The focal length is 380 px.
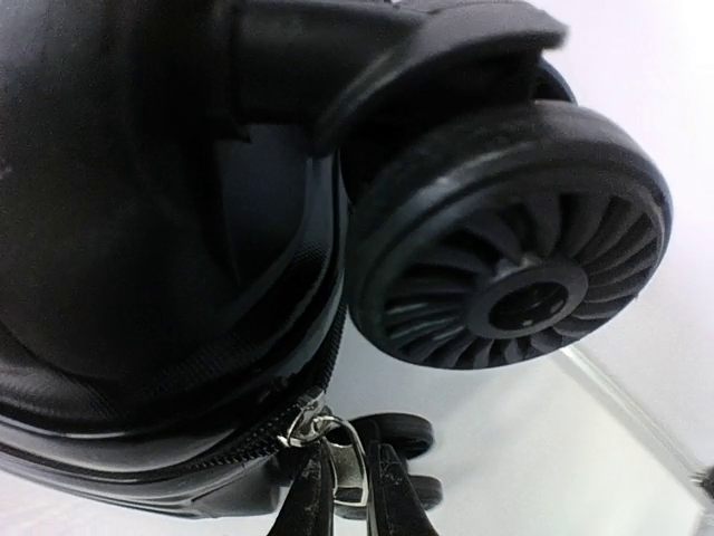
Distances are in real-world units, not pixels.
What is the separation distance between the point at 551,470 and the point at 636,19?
0.286 metres

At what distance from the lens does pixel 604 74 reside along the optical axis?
0.623 ft

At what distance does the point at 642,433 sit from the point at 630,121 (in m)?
0.228

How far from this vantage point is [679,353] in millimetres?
208

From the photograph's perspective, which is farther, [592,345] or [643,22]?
[592,345]

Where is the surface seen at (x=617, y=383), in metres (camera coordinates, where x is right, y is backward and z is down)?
(0.222, -0.254, 0.094)

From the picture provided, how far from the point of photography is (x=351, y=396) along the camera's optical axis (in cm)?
22.6

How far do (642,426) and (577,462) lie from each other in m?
0.086

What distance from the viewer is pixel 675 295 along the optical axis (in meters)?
0.202

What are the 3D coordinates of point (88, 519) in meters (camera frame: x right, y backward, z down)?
(-0.146, -0.147, 0.140)

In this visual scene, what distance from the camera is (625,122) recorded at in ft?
0.632

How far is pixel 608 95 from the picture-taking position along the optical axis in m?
0.194

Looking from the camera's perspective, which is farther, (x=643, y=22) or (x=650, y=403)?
(x=650, y=403)

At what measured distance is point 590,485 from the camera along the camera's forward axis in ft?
0.612

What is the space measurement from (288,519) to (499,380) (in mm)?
216

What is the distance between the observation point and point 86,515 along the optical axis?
0.149 meters
